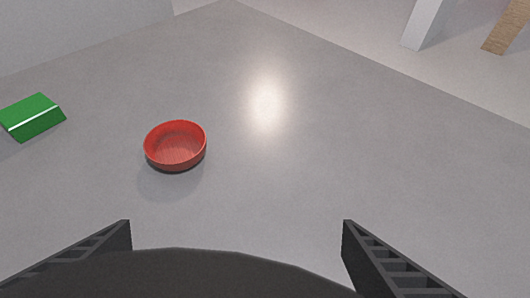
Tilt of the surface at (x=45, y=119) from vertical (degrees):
0
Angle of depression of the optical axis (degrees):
49
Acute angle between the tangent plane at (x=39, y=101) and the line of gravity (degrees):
90
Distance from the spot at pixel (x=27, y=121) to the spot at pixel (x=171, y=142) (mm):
146
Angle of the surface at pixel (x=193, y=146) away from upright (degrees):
90
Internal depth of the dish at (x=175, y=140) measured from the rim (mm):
18
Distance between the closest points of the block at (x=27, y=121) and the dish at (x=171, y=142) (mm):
113
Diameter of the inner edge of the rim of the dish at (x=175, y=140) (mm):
58
